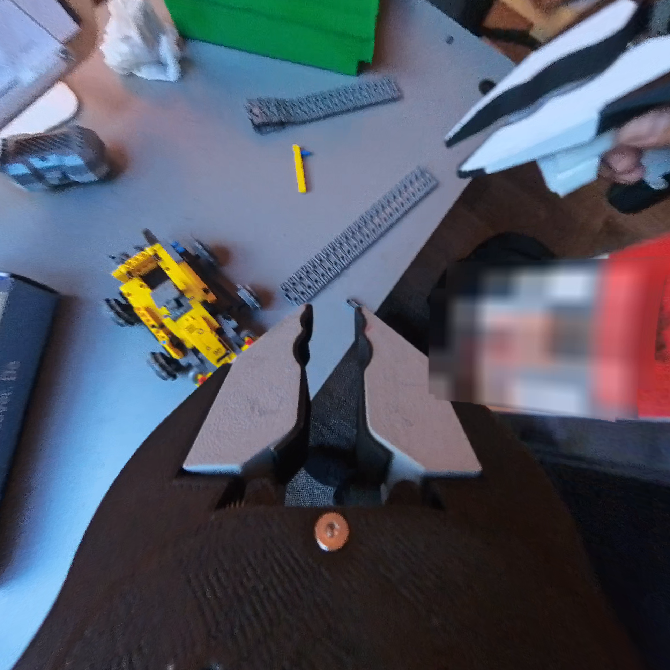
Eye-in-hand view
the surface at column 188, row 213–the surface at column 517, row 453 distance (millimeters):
428
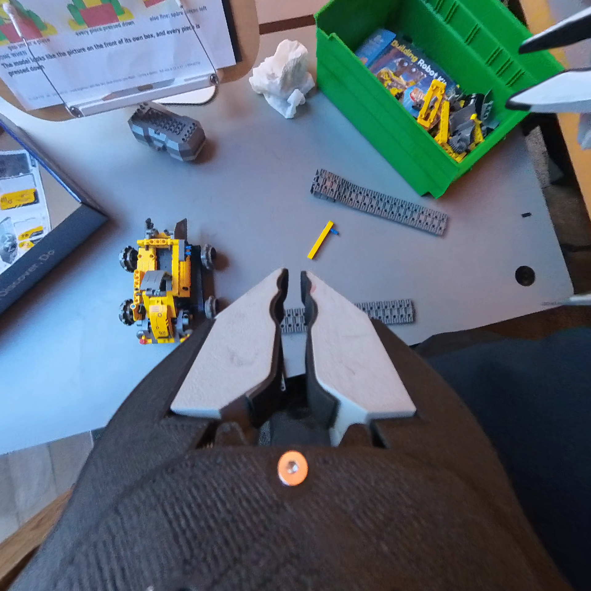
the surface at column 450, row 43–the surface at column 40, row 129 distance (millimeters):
680
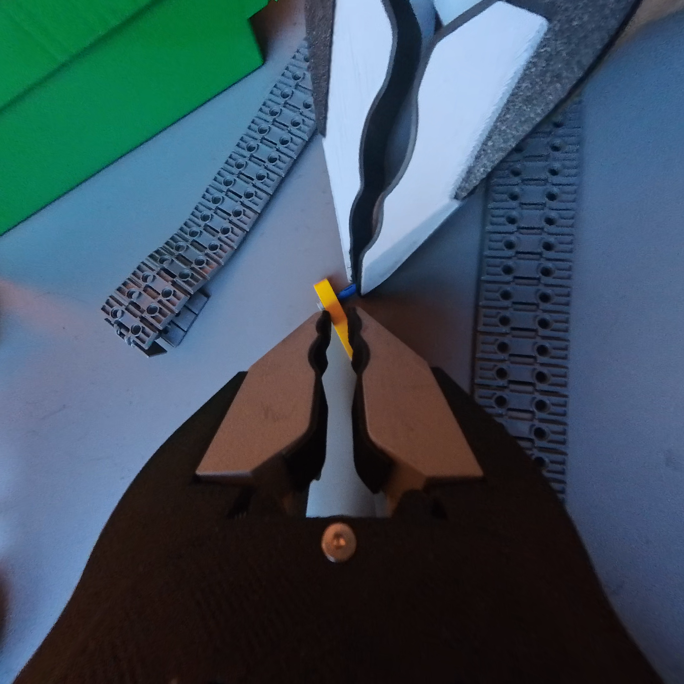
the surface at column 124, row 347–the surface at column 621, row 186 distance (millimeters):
279
